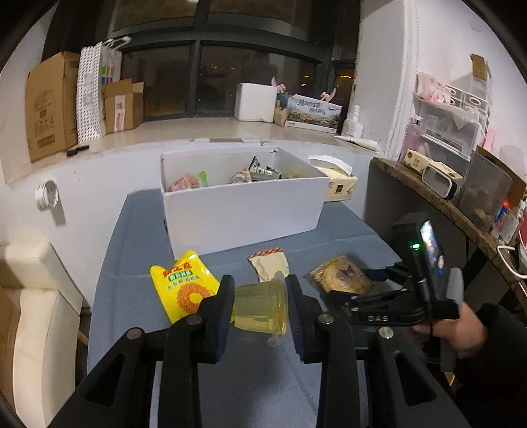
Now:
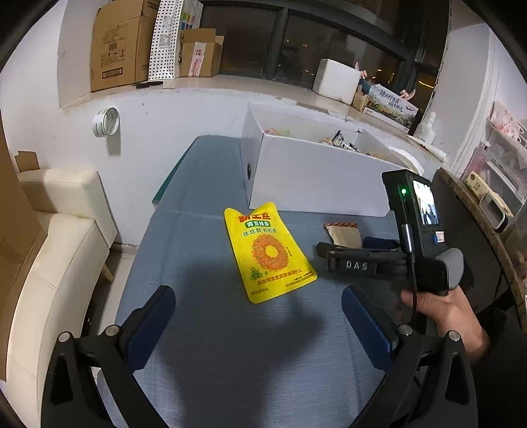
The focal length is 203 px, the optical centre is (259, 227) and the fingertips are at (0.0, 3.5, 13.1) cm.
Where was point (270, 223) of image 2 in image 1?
[192, 271]
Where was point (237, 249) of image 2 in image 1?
[165, 302]
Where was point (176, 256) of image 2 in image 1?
[120, 319]
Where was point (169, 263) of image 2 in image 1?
[115, 326]
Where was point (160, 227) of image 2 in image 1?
[104, 294]
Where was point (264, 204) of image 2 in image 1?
[185, 254]
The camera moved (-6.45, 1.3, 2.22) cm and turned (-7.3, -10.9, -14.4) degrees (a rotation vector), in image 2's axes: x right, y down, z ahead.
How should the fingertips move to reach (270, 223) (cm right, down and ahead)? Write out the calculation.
Match in image 1: (192, 271)
Lens distortion: too large to triangulate
Depth by eye ≈ 27.1 cm
Right of the camera = (x − centre x) × depth ÷ focal length = (270 − 259) × 27.1 ÷ 203 = 1.5 cm
Down from the camera = (y − centre y) × depth ÷ focal length = (223 − 227) × 27.1 ÷ 203 = -0.5 cm
Offset = (right, down, depth) − fingertips = (1.5, -0.5, 27.1) − (0.0, 3.5, 13.1) = (1.5, -4.0, 14.0) cm
Would the fingertips close on that exact spot? no
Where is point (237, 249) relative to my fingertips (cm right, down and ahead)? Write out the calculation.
Match in image 1: (165, 302)
Lens distortion: too large to triangulate
Depth by eye ≈ 23.2 cm
Right of the camera = (x − centre x) × depth ÷ focal length = (237 − 259) × 23.2 ÷ 203 = -2.5 cm
Down from the camera = (y − centre y) × depth ÷ focal length = (249 − 227) × 23.2 ÷ 203 = 2.5 cm
Offset = (right, down, depth) − fingertips = (-2.5, 2.5, 23.2) − (0.0, 3.5, 13.1) = (-2.5, -1.0, 10.1) cm
Would the fingertips close on that exact spot? no
